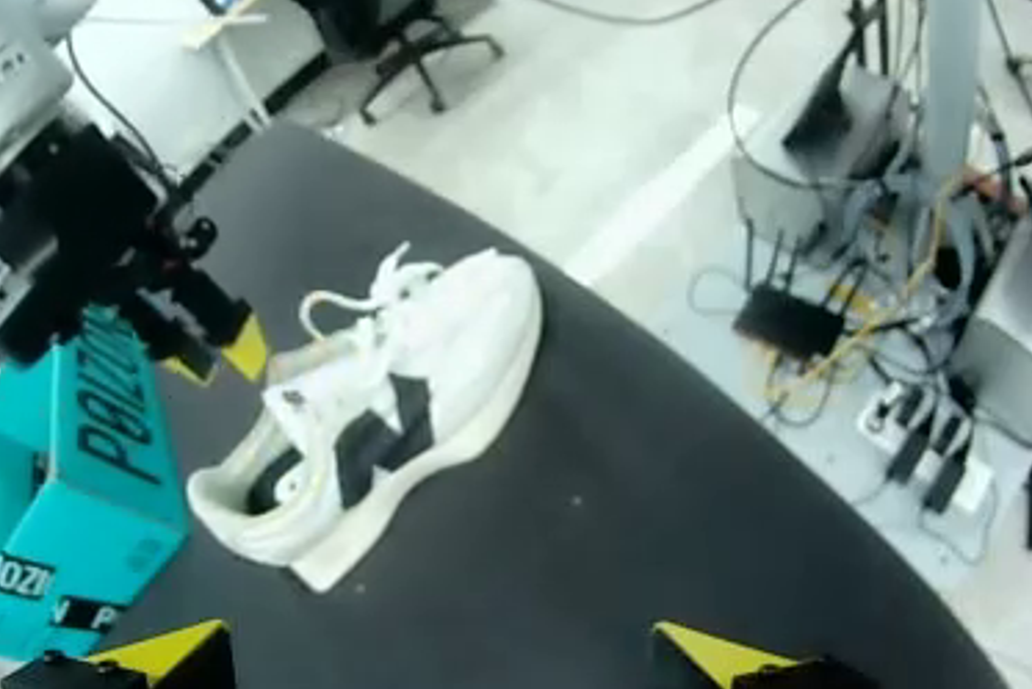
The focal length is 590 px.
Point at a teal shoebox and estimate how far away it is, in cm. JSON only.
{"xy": [70, 499], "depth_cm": 42.0}
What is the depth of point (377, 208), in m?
0.608
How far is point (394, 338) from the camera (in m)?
0.370
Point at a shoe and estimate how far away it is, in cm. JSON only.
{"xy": [397, 397], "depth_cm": 37.3}
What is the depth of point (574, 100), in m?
1.743
